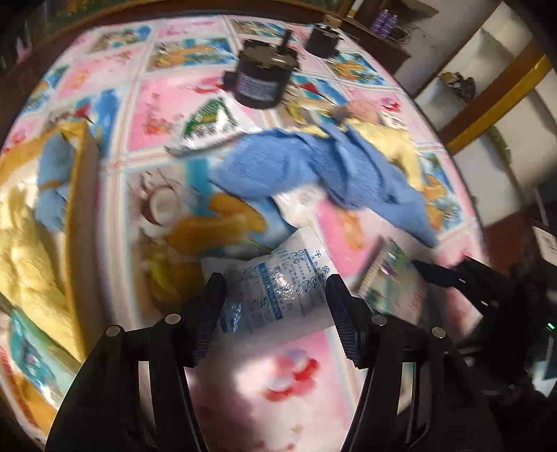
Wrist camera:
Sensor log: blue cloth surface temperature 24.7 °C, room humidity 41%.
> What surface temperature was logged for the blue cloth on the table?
24.7 °C
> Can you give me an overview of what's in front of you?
I'm looking down at a table with a brightly patterned covering and several loose items scattered on it, including cloths and dark containers near the far side. A box holding more soft items is at the left edge. My black fingers are at the bottom, with a crumpled, light-colored packet between them.
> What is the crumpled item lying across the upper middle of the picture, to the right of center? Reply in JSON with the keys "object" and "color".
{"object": "cloth", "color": "blue"}
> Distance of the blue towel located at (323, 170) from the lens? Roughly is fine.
around 16 cm
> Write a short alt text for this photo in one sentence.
A black gripper holds a crumpled packet over a cluttered table with a colorful patterned covering.
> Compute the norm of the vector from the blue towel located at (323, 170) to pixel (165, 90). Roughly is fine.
around 20 cm
